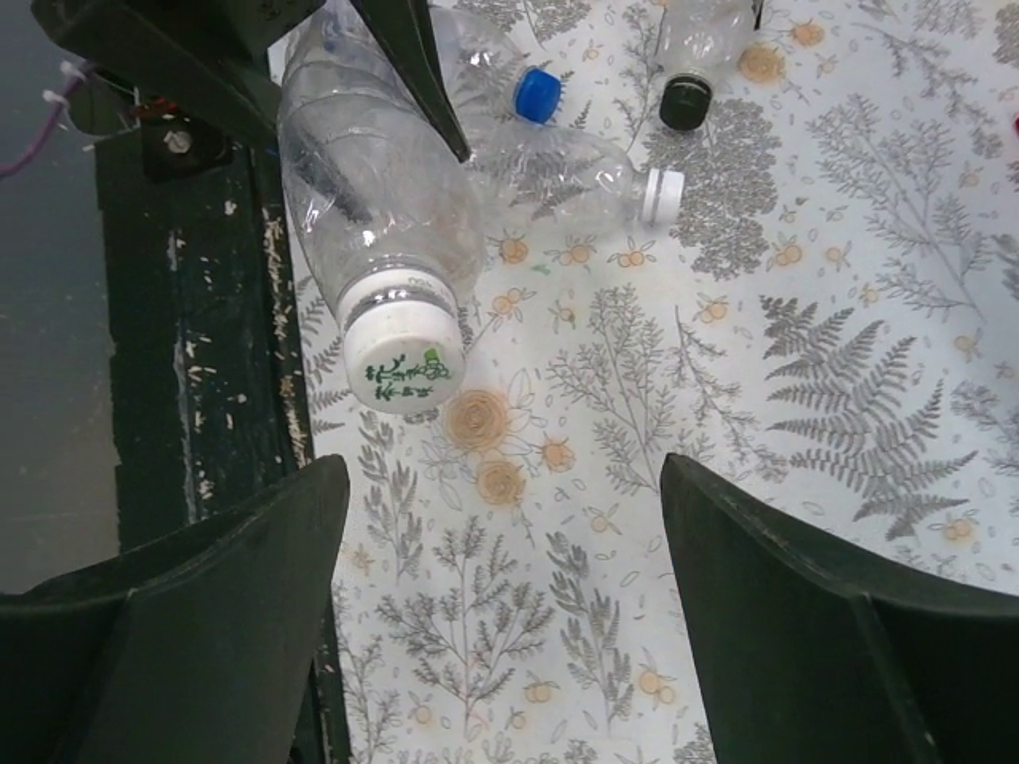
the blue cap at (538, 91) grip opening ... 29 mm
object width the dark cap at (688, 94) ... 29 mm
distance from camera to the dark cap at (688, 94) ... 386 mm
